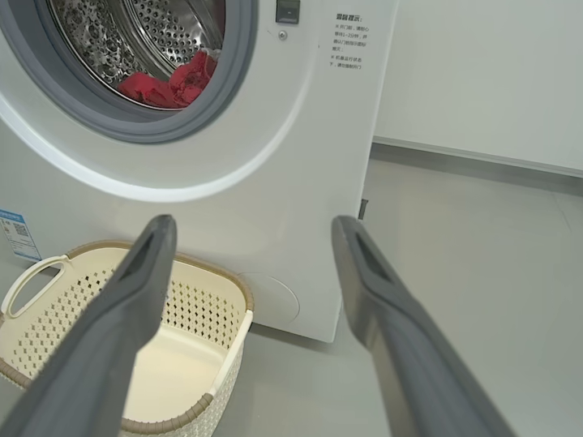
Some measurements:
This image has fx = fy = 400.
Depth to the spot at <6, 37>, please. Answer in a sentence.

It's 43.8 cm away.

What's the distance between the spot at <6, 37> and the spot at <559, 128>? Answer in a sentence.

My estimate is 107.6 cm.

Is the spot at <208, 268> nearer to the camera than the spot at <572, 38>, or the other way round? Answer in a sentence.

The spot at <208, 268> is closer.

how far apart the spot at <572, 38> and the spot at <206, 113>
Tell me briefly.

Best guess: 82.2 cm.

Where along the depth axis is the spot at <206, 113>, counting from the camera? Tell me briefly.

About 43.7 cm.

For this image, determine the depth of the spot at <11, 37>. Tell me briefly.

44.0 cm or so.

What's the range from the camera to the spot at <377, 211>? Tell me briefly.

95.5 cm from the camera.

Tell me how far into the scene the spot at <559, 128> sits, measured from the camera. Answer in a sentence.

I'd say 96.2 cm.

